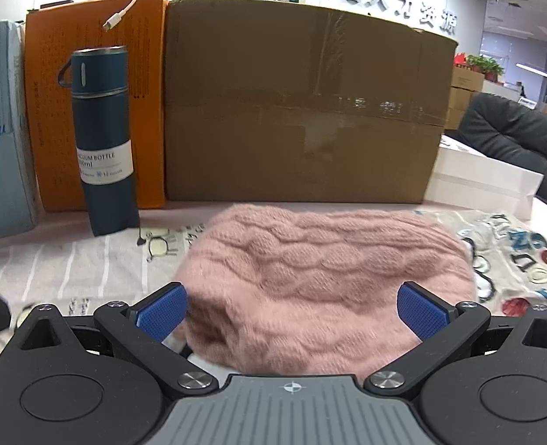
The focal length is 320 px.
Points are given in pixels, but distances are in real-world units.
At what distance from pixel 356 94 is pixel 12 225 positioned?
0.499 m

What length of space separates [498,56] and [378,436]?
279.19 inches

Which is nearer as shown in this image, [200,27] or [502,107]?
[200,27]

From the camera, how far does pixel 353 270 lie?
0.695 ft

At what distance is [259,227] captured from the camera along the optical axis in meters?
0.235

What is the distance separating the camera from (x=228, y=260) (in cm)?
21.3

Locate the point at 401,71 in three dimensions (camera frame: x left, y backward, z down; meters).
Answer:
(-0.176, -0.393, -0.208)

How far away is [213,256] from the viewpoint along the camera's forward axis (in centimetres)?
20.9

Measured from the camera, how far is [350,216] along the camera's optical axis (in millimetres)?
240

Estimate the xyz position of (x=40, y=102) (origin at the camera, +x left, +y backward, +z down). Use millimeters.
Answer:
(306, -323, -150)

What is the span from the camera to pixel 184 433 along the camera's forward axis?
4.4 cm

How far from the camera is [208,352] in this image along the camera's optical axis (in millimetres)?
199

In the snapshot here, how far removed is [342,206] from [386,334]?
330 mm

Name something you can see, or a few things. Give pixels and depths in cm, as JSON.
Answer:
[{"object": "pink sweater", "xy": [323, 279], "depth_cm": 21.4}]

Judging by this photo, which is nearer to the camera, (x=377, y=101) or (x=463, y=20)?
(x=377, y=101)

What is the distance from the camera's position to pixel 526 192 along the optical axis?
0.484m

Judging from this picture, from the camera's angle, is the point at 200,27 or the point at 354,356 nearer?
the point at 354,356

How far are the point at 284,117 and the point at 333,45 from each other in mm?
115
